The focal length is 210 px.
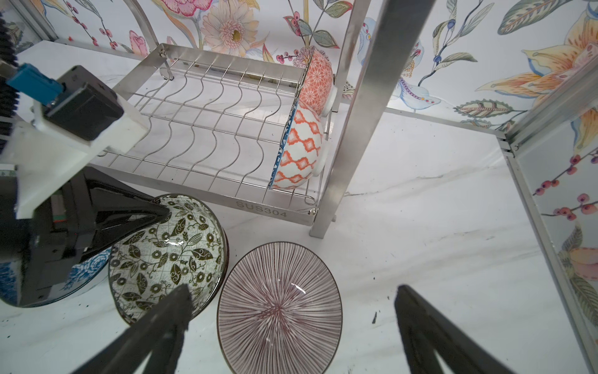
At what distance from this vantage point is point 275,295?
0.770 feet

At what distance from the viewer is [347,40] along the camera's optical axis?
326mm

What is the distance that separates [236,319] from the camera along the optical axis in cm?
20.4

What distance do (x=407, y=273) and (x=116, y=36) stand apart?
812mm

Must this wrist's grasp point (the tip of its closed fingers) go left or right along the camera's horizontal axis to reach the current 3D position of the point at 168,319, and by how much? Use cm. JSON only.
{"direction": "left", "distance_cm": 4.5}

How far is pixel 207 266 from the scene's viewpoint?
0.240 m

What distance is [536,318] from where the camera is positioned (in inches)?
10.21

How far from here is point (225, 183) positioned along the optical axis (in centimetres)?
33.8

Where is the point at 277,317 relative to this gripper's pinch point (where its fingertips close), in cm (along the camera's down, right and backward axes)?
(9.2, -1.4, -13.1)

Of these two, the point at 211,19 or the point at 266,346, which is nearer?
the point at 266,346

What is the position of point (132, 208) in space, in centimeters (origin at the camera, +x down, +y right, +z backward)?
(2.8, -14.7, -19.4)

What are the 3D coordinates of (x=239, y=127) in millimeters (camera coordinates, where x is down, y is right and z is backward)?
(-91, -100, -406)

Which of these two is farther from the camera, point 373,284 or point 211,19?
point 211,19

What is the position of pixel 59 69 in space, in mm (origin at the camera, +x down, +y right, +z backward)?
(-232, -535, -480)

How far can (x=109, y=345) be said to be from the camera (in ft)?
0.204

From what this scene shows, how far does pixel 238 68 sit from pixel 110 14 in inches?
14.76

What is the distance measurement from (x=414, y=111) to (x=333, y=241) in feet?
1.220

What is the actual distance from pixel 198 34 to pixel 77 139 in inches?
18.26

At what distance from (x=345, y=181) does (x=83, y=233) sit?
0.203m

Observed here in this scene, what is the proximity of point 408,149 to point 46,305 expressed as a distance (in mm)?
566

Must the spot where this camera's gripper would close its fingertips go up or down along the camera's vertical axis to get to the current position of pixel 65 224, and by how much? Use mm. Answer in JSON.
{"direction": "up", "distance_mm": 20}

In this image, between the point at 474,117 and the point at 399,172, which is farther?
the point at 474,117

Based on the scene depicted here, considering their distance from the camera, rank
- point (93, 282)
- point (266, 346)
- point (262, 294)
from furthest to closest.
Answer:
point (93, 282), point (262, 294), point (266, 346)

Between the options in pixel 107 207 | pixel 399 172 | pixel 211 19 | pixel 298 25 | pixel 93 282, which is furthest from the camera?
pixel 211 19

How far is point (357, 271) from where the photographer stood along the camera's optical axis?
0.279 meters

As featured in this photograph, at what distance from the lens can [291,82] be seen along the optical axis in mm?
427

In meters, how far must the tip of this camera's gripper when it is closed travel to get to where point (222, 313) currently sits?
0.128
